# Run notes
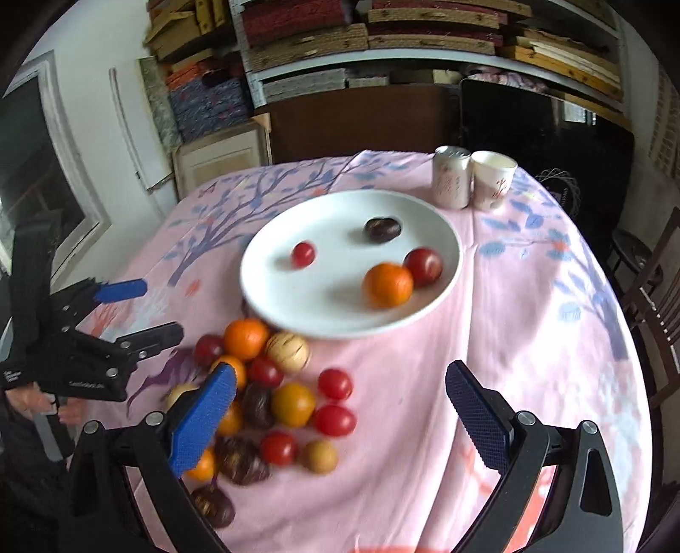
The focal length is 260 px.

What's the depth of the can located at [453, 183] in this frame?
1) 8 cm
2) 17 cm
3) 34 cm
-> 3
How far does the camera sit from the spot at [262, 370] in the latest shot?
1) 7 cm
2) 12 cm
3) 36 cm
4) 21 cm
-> 4
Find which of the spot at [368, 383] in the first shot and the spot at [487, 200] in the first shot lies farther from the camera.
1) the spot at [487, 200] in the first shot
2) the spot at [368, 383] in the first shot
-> 1
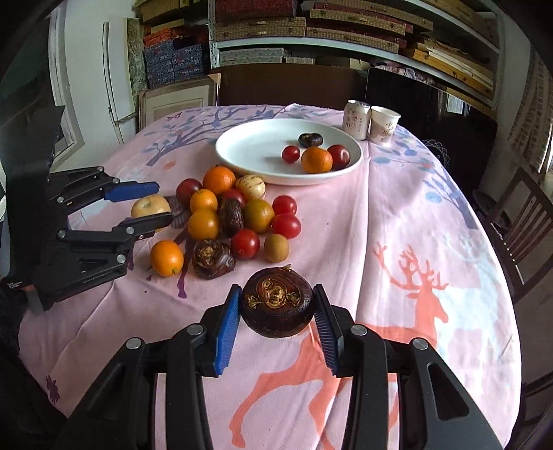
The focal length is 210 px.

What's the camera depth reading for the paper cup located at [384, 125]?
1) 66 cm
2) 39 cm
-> 2
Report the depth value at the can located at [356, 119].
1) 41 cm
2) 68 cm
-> 1
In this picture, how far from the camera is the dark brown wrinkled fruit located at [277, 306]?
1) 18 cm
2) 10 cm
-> 2
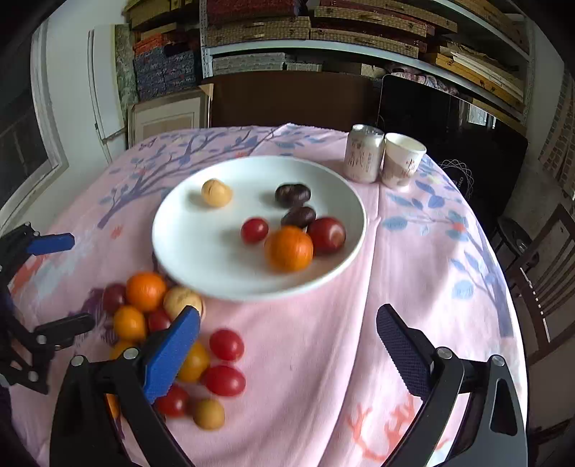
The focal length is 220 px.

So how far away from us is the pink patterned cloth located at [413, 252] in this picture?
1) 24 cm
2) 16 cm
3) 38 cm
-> 1
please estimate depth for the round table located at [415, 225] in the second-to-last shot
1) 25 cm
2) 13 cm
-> 1
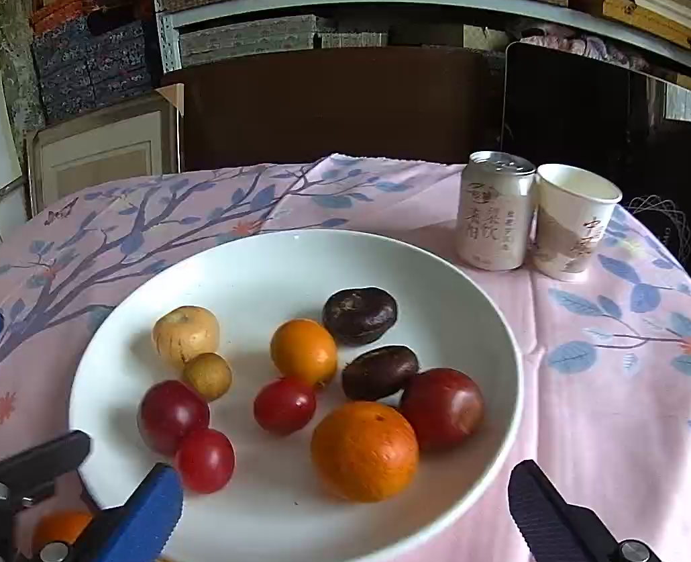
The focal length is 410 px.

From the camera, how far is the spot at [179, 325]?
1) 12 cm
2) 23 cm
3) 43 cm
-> 2
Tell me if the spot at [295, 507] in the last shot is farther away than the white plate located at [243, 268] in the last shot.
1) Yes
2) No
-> 2
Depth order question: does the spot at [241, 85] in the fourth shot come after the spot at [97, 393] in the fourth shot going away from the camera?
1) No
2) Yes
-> 2
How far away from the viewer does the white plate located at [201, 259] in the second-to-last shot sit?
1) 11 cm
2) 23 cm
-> 2
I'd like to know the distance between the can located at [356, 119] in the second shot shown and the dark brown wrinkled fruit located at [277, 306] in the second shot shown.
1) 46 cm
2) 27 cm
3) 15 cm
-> 1
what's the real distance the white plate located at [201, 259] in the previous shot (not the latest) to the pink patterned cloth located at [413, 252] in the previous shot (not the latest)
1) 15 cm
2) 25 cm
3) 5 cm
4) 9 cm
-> 2
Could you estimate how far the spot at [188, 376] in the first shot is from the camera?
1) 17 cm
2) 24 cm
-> 2
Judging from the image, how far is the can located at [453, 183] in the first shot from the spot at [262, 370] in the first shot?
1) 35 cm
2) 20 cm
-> 1
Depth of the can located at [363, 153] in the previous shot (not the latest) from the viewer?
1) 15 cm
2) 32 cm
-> 2
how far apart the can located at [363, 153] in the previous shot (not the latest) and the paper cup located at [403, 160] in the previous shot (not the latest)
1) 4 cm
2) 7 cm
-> 2
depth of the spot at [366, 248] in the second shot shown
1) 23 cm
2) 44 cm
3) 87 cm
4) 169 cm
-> 1
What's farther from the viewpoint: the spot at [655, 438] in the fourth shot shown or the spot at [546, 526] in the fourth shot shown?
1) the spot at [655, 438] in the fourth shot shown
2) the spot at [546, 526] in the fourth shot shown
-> 1
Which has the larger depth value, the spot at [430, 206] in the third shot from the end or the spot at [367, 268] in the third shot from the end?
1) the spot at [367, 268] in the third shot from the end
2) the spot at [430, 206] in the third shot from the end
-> 2
